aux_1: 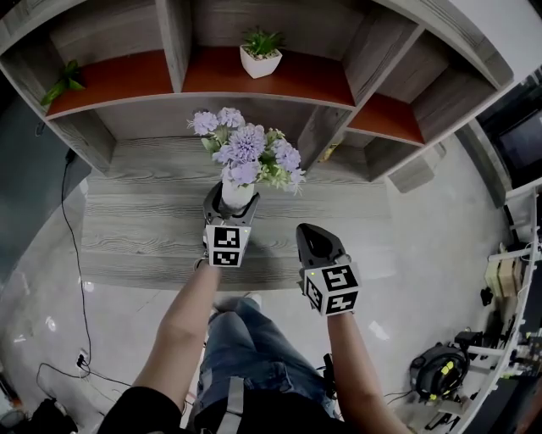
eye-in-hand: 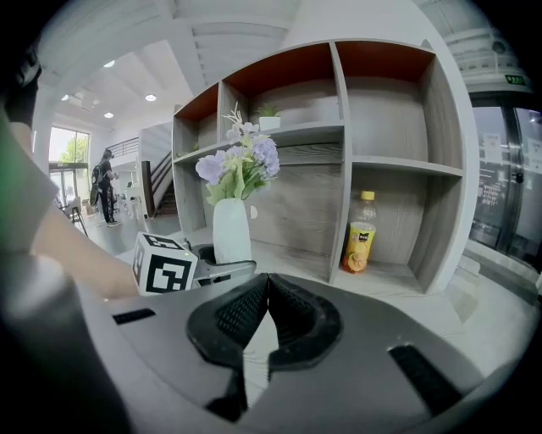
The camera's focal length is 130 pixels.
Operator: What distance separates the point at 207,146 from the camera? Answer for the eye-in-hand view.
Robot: 20.2 inches.
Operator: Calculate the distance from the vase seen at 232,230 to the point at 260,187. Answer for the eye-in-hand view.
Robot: 3.8 inches.
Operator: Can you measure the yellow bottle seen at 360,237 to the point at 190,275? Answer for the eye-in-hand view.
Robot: 13.4 inches.
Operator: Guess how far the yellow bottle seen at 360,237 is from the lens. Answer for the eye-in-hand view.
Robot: 10.5 inches.
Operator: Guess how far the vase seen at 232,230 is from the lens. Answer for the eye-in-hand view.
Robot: 8.5 inches.
